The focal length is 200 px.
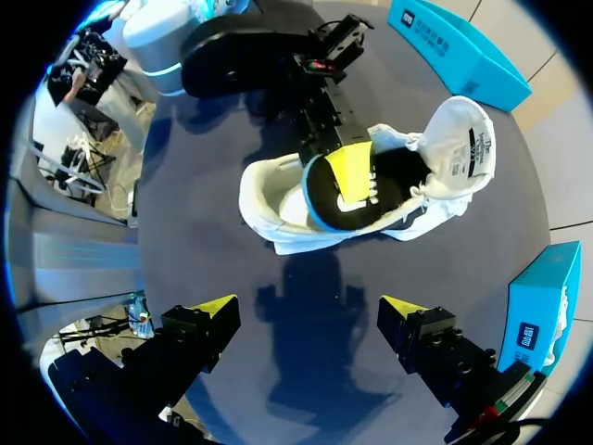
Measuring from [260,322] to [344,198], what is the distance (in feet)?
0.618

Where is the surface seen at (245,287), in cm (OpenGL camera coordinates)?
(-8.0, -7.4, -22.6)

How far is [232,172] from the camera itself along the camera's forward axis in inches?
9.58

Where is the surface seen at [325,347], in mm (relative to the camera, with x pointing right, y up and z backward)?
(21, -151, -215)

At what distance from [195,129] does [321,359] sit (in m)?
0.397

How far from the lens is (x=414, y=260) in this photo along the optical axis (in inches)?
8.85

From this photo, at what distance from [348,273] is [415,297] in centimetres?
10.1

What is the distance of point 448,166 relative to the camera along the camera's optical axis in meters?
0.119

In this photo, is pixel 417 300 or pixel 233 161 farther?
pixel 233 161

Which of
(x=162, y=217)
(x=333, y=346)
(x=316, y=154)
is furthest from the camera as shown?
(x=162, y=217)

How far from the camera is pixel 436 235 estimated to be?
228 mm

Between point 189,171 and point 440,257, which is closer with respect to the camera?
point 440,257

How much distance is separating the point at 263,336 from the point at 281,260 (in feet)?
0.340

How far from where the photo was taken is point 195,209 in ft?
0.783

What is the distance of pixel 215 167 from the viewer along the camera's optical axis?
0.245 m

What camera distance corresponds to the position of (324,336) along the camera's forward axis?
0.710 ft

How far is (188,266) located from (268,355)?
162 millimetres

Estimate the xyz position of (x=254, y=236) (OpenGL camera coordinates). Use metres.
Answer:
(-0.068, -0.011, -0.233)

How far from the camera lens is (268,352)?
215 millimetres

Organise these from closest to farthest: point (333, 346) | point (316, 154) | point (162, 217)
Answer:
point (316, 154), point (333, 346), point (162, 217)

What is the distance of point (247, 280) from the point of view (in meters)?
0.227

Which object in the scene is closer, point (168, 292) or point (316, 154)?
point (316, 154)

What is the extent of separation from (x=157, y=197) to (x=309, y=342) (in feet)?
1.035
